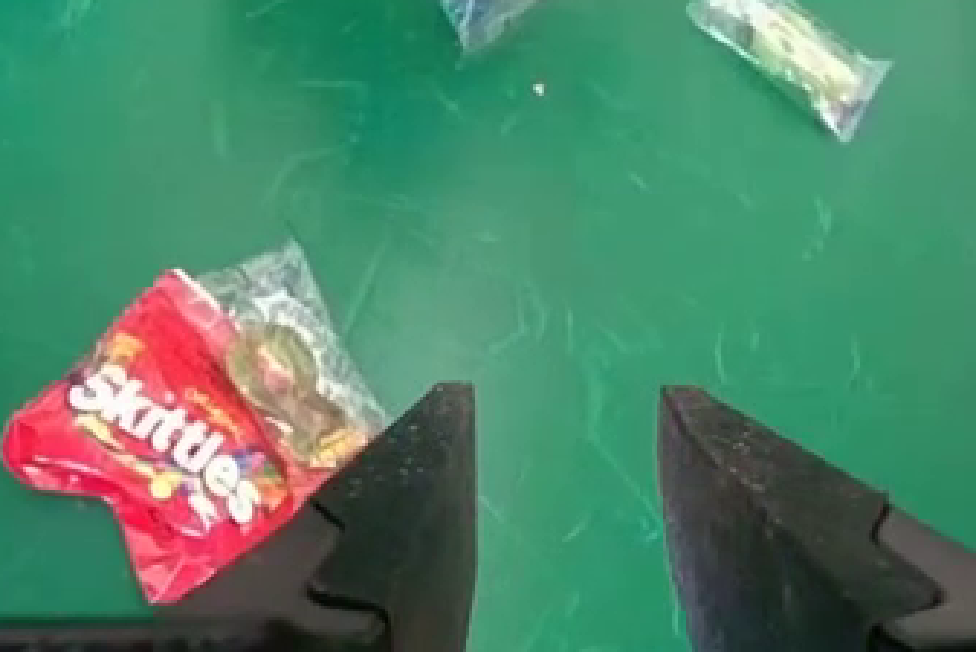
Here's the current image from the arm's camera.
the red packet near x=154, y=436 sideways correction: left: 0.10 m
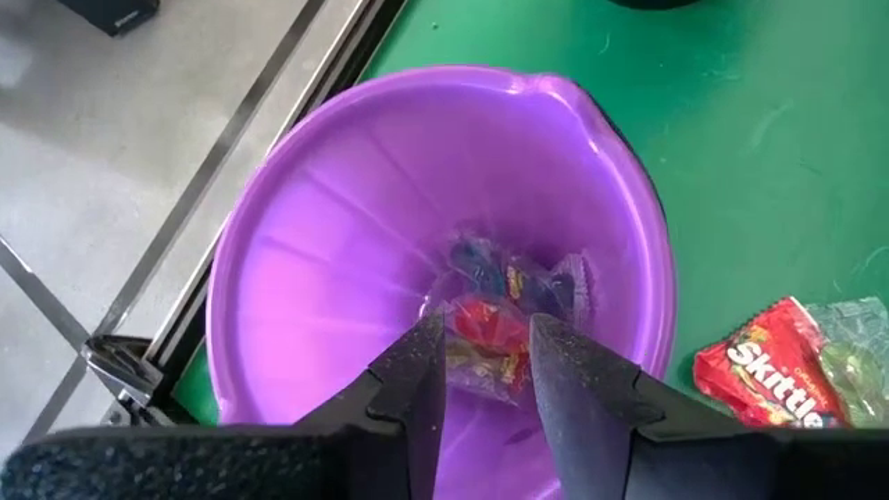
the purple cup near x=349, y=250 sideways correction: left: 0.06 m
